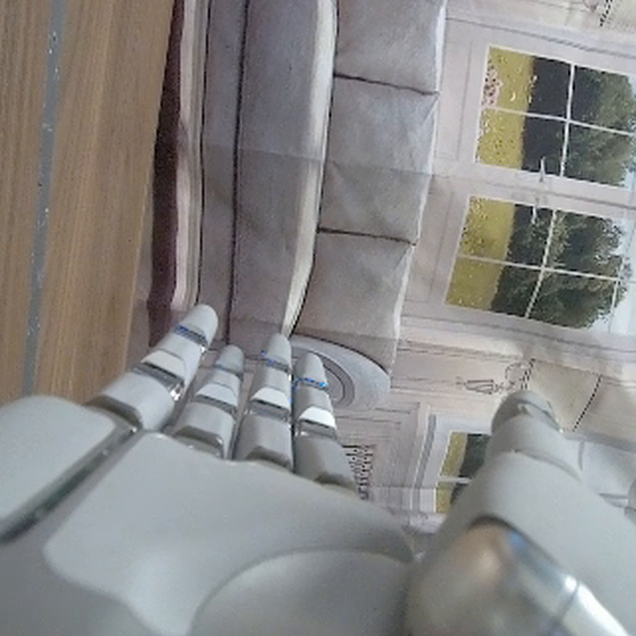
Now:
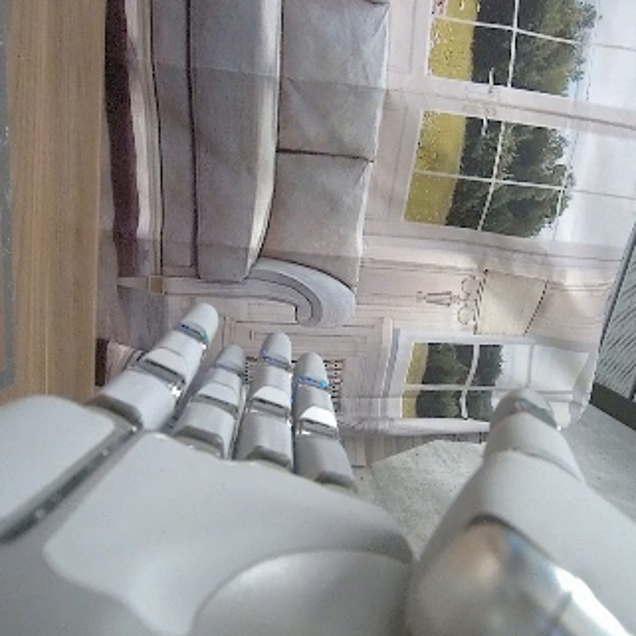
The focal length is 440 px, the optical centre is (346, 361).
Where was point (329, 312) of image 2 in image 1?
[362, 393]
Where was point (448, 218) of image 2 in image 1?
[493, 304]
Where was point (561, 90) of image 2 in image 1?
[617, 180]
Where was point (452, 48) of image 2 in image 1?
[502, 137]
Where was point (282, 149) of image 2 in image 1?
[322, 228]
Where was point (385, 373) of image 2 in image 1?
[419, 462]
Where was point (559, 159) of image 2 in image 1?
[615, 249]
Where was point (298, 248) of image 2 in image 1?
[332, 327]
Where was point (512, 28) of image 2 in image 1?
[565, 119]
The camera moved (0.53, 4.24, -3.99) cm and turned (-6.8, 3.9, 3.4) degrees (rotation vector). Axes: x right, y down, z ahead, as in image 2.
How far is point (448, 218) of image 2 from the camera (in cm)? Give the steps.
Same point in image 1: (493, 304)
Lens distortion: small, but non-square pixels can throw off triangulation
Depth by eye ≈ 72.5 cm
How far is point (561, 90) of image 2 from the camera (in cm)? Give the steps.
Same point in image 1: (617, 180)
Lens distortion: small, but non-square pixels can throw off triangulation
Depth by eye ≈ 67.2 cm
